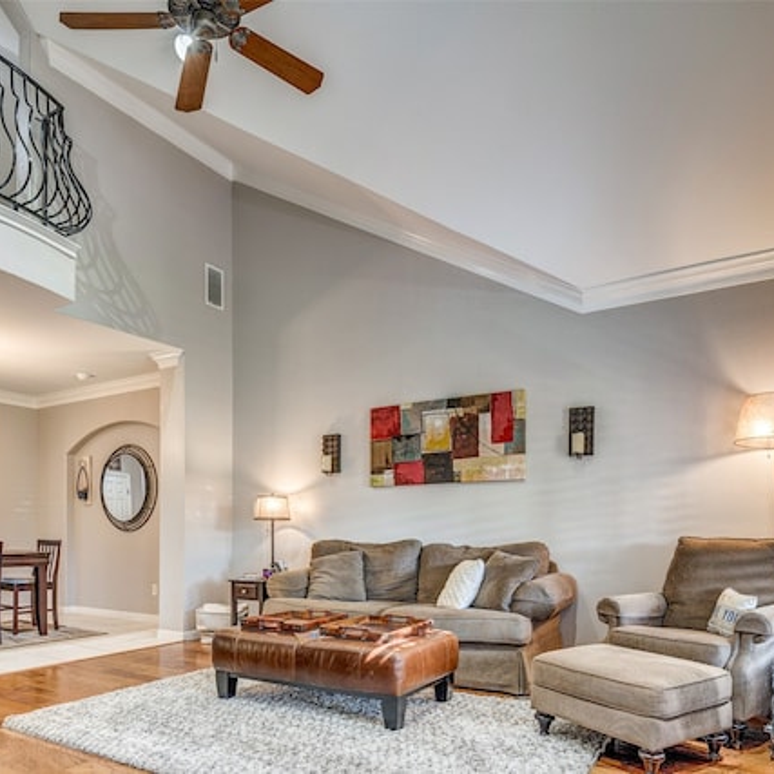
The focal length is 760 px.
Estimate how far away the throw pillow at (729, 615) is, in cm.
391.0
